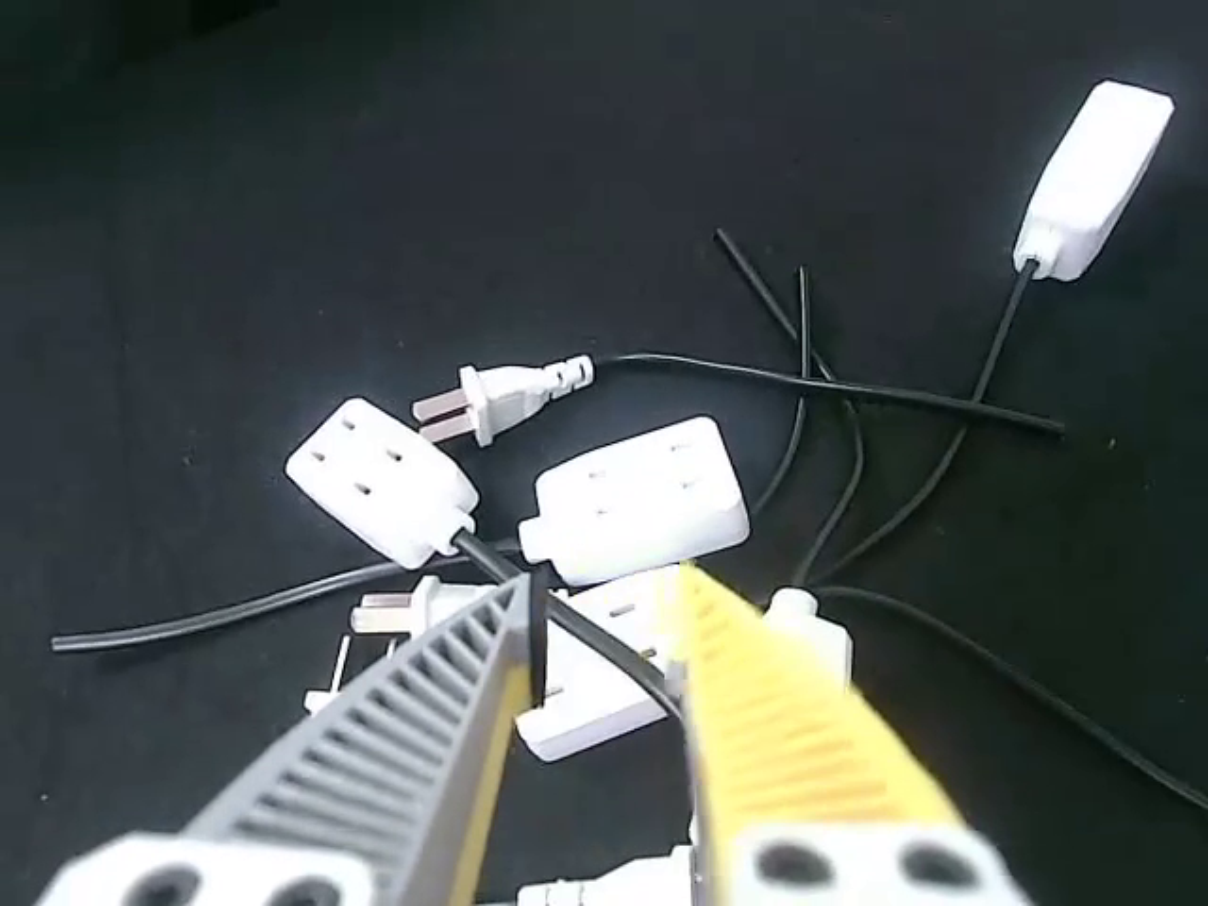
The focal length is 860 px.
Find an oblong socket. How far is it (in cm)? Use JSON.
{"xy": [635, 495], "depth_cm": 20.6}
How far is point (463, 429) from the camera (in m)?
0.233
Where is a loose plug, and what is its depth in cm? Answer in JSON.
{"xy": [497, 399], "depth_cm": 23.0}
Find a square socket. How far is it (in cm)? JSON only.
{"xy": [380, 484], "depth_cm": 21.6}
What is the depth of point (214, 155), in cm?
32.6
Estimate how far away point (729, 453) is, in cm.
23.0
